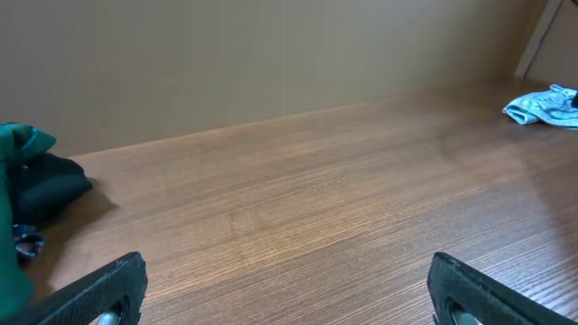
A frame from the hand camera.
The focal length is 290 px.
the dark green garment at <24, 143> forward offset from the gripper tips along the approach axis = 9.8 inches
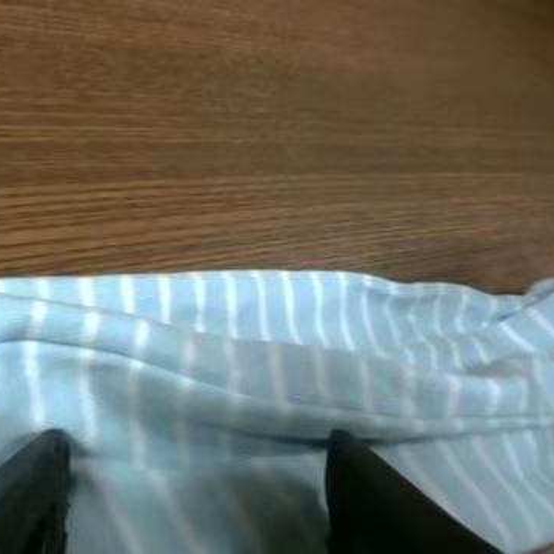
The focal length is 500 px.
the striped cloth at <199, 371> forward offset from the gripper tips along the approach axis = 1.1 inches
